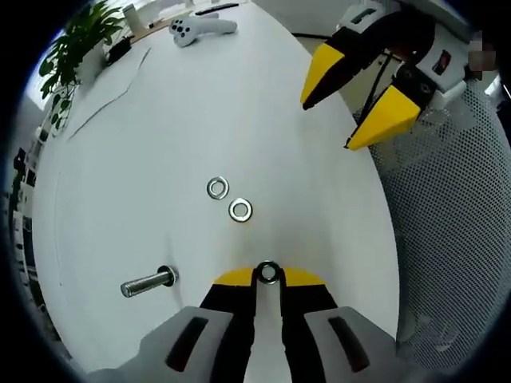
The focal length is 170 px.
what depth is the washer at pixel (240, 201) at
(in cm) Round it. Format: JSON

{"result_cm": 14}

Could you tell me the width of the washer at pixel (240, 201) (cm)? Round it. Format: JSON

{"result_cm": 2}

